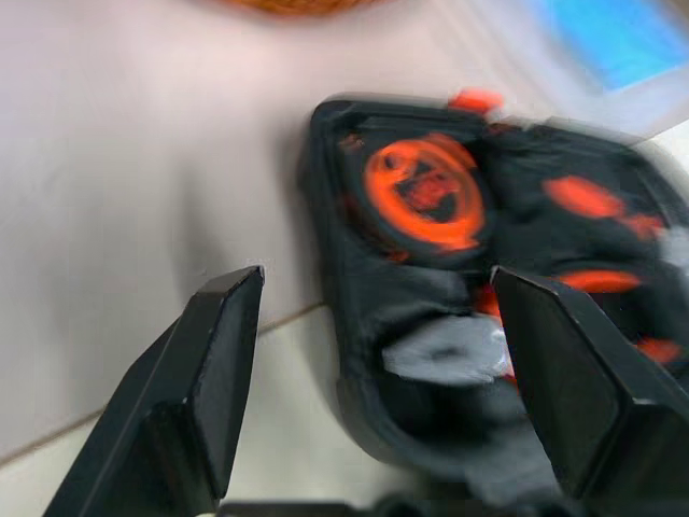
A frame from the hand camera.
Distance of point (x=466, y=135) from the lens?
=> About 18 cm.
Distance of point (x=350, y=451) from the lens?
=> About 13 cm.
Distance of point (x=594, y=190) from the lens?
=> About 19 cm.
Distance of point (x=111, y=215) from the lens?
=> About 14 cm.
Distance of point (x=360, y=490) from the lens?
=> About 12 cm.
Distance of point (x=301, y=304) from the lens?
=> About 15 cm.
